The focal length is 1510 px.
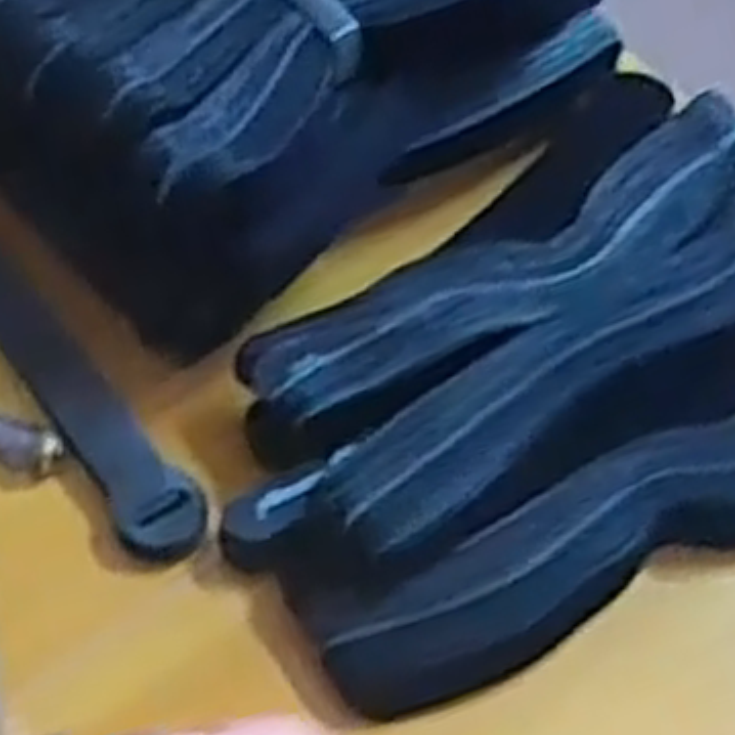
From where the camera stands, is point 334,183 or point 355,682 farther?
point 334,183

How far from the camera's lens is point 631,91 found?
21.34 inches

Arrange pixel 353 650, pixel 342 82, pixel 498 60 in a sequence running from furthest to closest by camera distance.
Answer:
pixel 498 60, pixel 342 82, pixel 353 650

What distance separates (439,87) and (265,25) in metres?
0.07

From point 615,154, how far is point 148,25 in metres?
0.17

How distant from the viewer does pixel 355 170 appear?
1.614ft

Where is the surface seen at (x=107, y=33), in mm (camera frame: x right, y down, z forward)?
(-80, -103, 457)

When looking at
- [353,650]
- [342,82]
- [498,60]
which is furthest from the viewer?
[498,60]

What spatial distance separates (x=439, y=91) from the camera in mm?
512

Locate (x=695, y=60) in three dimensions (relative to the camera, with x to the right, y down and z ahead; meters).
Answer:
(0.387, -0.365, 1.829)

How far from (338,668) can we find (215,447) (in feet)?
0.29

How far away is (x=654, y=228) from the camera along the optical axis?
49.1cm

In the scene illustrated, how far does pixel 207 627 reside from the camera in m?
0.45

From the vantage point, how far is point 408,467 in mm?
435

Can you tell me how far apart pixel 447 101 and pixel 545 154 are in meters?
0.04

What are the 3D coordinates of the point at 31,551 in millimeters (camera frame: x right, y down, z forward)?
(-102, 56, 454)

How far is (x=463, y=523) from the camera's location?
440 millimetres

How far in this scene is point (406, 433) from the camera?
445 mm

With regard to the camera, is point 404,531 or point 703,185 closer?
point 404,531

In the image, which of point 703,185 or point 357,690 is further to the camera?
point 703,185

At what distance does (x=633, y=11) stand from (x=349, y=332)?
1.49 metres

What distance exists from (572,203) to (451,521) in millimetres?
132

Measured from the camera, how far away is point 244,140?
1.445 ft
